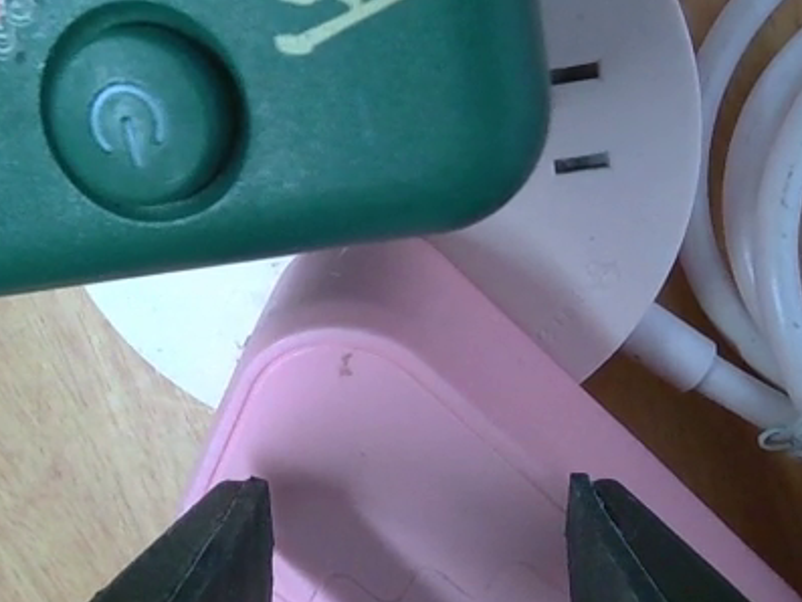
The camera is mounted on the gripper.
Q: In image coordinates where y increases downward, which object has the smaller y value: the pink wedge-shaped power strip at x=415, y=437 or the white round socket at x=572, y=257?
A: the white round socket
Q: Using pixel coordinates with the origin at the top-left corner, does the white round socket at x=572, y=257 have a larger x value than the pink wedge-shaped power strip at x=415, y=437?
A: yes
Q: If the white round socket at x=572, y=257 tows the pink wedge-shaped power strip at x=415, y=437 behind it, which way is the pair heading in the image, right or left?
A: right
